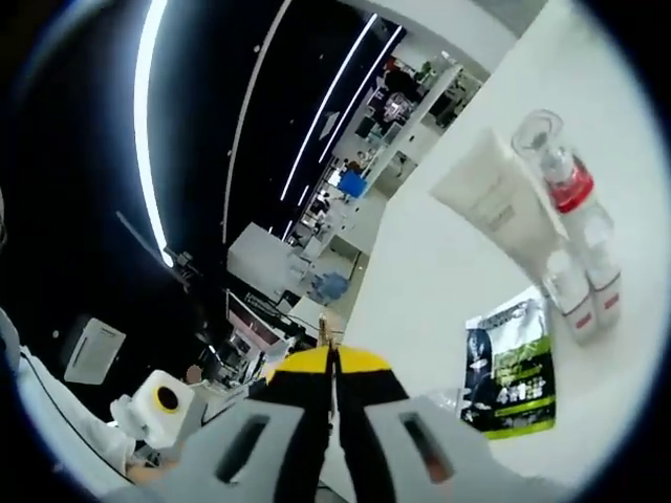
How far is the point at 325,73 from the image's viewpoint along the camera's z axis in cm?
316.1

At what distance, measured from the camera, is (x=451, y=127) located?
737 millimetres

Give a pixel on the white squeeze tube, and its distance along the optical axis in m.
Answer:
(493, 198), 0.104 m

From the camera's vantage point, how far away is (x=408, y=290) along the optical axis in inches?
17.90

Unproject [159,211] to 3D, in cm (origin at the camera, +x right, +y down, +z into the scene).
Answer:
(-183.2, -41.7, 176.2)

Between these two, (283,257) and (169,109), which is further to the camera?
(283,257)

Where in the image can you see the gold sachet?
(328, 333)

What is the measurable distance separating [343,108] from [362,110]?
1.493ft

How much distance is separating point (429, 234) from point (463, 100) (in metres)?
3.072

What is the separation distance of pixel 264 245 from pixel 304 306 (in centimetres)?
298.7

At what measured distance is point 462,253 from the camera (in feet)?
1.120

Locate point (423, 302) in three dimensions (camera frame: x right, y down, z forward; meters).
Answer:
(0.167, 0.097, 0.380)

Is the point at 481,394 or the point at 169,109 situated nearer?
the point at 481,394

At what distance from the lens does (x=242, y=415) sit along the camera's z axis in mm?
47

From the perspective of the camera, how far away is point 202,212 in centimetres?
309.5

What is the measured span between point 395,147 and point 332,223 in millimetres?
1487

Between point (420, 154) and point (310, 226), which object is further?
point (310, 226)

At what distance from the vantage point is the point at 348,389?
67 millimetres

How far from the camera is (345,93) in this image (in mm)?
4247
